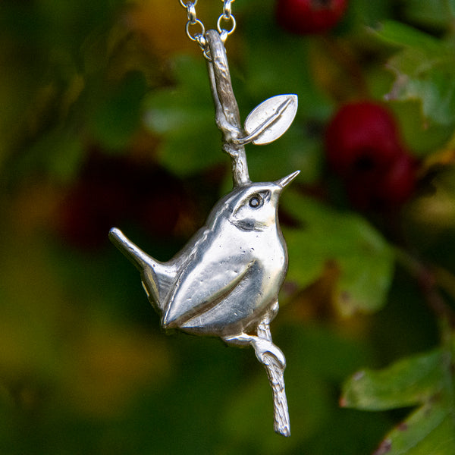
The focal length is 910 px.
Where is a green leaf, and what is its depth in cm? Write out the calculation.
Position in the image: (340, 252)
Endpoints: (283, 202), (384, 297)
Size in pixels = √((384 - 283)² + (297 - 202)²) = 139 px
True size ≈ 2.0 cm
Distance from the camera = focal length · true size / size in pixels = 910 · 2.0 / 139 = 13.1 cm
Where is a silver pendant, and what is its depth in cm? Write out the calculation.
Position in the image: (230, 243)
Endpoints: (218, 33), (276, 431)
Size in pixels = √((276 - 218)² + (431 - 33)²) = 402 px
True size ≈ 4.7 cm
Distance from the camera = focal length · true size / size in pixels = 910 · 4.7 / 402 = 10.6 cm
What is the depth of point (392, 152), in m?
0.13
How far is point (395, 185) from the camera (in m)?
0.14
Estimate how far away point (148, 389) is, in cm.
15.1
